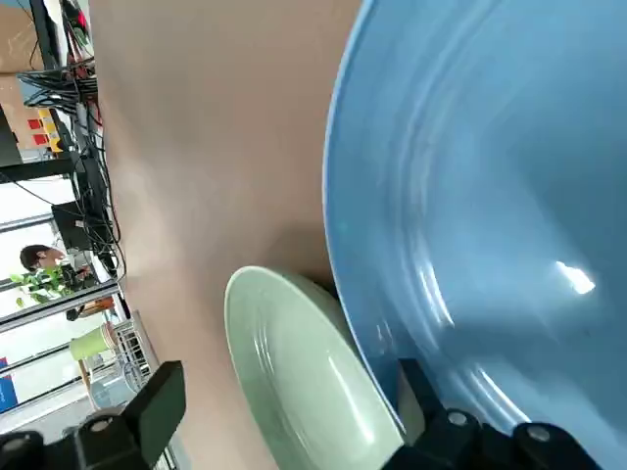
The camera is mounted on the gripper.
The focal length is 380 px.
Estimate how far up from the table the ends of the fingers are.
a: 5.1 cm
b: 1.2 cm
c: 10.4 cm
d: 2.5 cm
a

